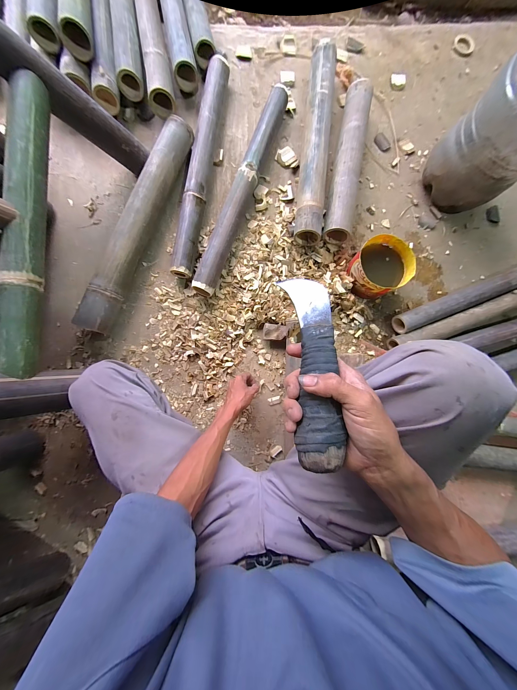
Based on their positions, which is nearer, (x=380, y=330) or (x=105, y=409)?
(x=105, y=409)

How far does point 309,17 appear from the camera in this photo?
95.9 centimetres

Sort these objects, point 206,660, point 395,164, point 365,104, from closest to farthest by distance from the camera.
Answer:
point 206,660 < point 365,104 < point 395,164

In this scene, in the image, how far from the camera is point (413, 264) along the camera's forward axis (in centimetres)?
60.2

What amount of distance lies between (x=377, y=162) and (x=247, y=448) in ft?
3.128

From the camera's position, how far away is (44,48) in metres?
0.537

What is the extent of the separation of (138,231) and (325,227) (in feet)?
1.620

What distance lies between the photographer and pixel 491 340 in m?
0.630

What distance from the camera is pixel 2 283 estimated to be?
0.383m

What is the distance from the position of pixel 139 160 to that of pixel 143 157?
0.039 ft

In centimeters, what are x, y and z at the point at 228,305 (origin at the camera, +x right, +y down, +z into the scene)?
(-8.5, -11.1, 63.5)

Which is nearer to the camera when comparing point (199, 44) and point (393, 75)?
point (199, 44)

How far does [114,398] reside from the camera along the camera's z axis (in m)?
0.389

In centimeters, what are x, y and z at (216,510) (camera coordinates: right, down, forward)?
(-6.8, 27.2, 37.1)

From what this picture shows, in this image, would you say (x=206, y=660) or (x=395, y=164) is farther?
(x=395, y=164)

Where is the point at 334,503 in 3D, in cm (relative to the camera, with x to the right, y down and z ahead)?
(10.4, 21.6, 31.0)

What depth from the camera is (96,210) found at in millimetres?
617

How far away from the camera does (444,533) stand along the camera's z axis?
214 millimetres

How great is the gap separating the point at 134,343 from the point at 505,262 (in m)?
1.155

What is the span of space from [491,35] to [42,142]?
4.739ft

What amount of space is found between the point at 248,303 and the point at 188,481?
43.3 cm

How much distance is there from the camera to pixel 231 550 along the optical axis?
1.067ft

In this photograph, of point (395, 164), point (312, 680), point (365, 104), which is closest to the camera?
point (312, 680)
